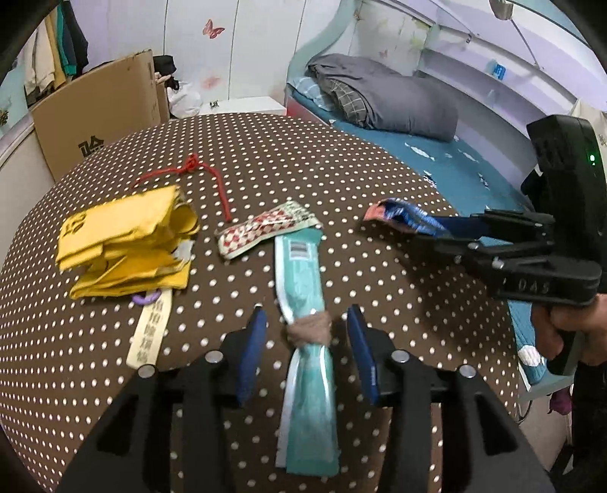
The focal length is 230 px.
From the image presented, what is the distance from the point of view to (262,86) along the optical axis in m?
1.21

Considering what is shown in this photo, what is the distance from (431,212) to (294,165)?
15.2cm

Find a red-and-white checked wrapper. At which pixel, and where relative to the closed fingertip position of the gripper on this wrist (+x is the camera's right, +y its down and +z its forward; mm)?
(266, 228), offset (-26, -51, 23)

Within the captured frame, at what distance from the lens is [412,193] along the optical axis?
0.760 ft

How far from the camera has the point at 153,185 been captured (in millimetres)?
185

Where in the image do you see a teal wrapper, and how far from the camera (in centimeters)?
[304, 273], 14.0 centimeters

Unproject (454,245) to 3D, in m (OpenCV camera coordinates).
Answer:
(0.095, -0.005, 0.127)

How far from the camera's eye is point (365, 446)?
91 mm

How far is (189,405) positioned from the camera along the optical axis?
5.0 cm

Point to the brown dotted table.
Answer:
(304, 159)

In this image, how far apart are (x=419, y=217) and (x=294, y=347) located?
0.428ft

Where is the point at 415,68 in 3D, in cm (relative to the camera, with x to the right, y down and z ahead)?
(95.4, -160.9, 137.9)

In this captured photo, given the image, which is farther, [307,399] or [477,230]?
[477,230]

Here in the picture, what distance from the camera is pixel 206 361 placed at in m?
0.07

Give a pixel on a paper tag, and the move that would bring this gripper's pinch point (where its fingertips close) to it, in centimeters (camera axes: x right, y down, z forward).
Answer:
[150,334], offset (-9.1, 1.3, -2.1)

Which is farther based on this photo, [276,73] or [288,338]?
[276,73]

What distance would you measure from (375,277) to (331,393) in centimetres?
8.6

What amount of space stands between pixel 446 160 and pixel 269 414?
134.7cm

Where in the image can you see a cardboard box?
(99, 110)

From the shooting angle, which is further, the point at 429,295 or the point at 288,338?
the point at 429,295

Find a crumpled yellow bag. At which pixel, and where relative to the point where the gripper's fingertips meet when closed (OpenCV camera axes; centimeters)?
(125, 247), offset (-10.3, -3.8, -2.5)

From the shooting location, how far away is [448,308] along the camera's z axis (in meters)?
0.15

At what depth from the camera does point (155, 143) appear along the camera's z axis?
0.23m
